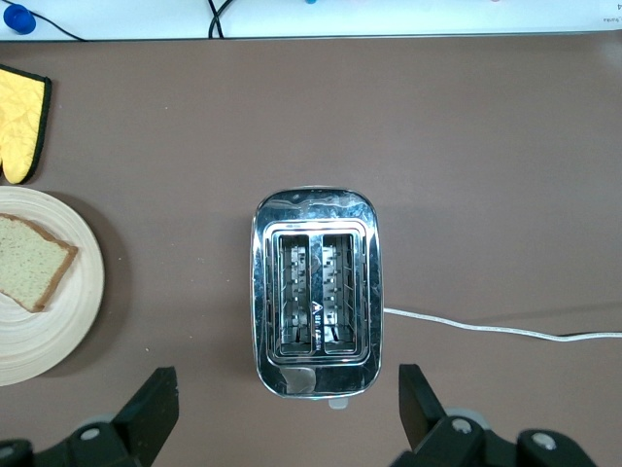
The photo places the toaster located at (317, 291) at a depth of 444 millimetres.
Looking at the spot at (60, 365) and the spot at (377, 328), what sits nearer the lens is the spot at (377, 328).
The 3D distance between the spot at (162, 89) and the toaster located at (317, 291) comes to 445 millimetres.
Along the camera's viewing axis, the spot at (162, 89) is 631 millimetres out.
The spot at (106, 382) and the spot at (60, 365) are 81 millimetres apart.
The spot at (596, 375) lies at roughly 620 millimetres from the camera.
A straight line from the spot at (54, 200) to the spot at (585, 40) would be 931 millimetres long.
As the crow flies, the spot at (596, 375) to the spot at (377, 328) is 449 millimetres.
